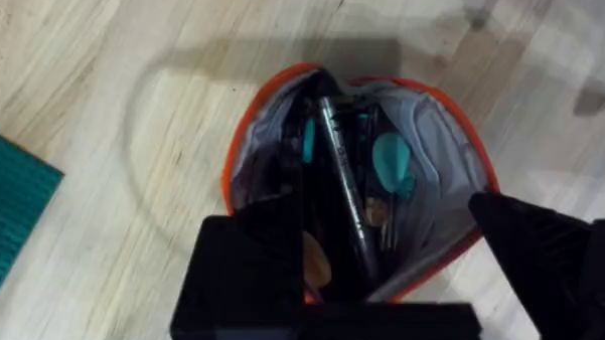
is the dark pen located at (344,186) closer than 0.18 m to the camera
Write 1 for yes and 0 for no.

0

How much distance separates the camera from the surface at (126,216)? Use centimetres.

about 28.3 cm

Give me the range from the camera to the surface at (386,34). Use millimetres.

about 267 mm

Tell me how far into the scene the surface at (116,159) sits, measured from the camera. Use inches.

about 10.8 in

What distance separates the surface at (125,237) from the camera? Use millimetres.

about 285 mm

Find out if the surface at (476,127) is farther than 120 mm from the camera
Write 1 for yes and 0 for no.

1

